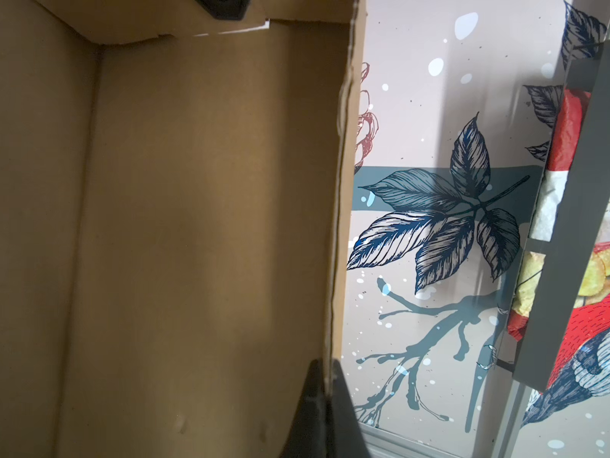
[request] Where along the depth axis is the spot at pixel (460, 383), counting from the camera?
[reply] Approximately 0.548 meters.
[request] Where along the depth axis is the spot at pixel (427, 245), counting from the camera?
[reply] Approximately 0.493 meters.
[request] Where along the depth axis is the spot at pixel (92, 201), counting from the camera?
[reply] Approximately 0.169 meters.
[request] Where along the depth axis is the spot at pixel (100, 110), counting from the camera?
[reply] Approximately 0.169 meters.
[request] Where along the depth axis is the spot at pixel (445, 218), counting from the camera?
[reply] Approximately 0.464 meters.
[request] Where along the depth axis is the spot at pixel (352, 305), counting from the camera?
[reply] Approximately 0.604 meters.
